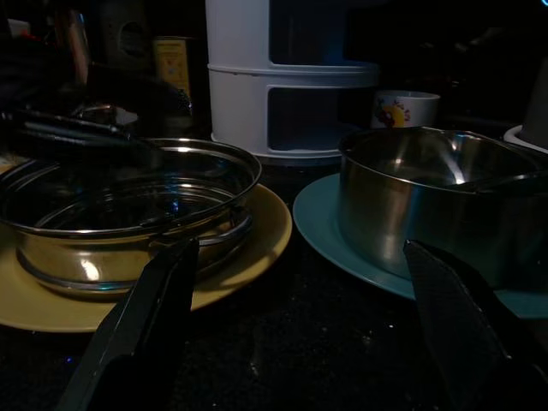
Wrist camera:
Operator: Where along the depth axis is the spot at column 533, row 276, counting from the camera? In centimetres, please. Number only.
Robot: 21
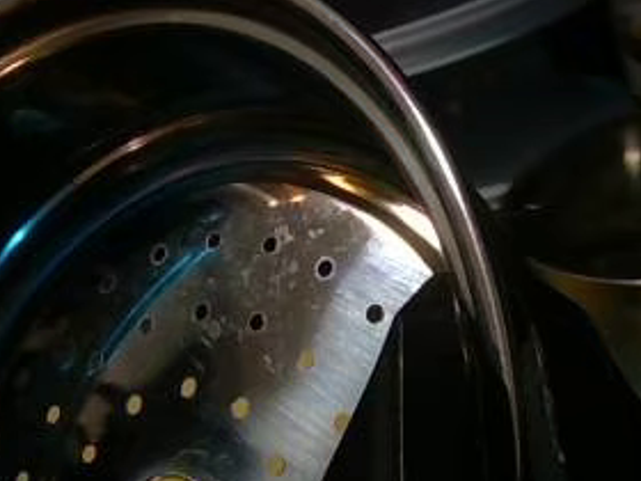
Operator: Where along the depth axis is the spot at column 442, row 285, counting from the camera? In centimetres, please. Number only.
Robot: 9
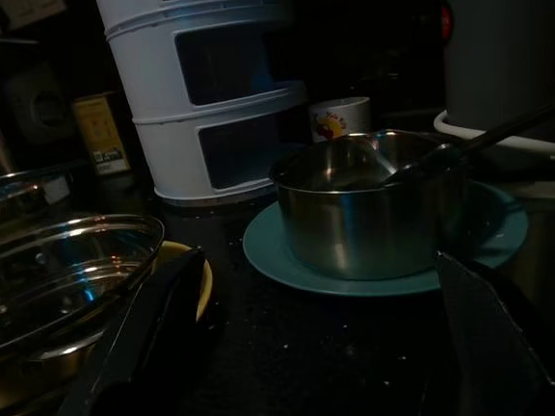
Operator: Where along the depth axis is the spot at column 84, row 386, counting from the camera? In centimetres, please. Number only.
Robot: 6
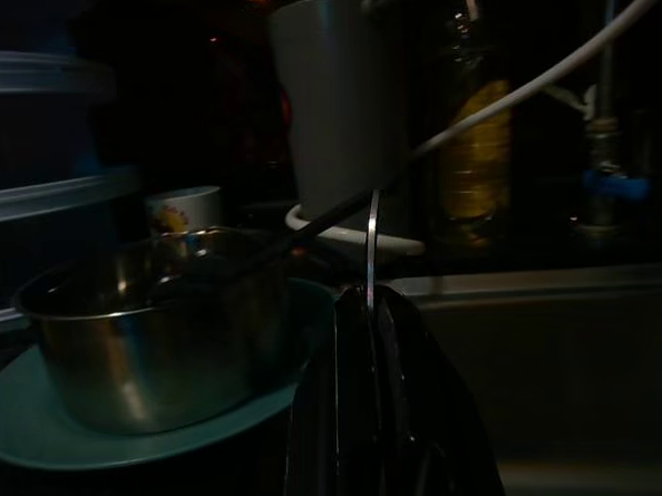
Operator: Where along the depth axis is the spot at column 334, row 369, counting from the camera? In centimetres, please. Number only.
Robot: 8
